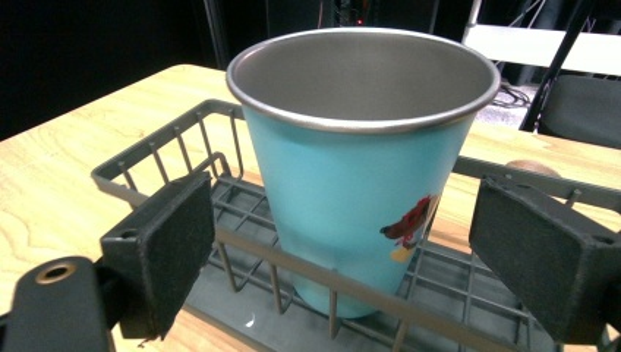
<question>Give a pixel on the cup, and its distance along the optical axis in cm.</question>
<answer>(359, 160), 8.3cm</answer>
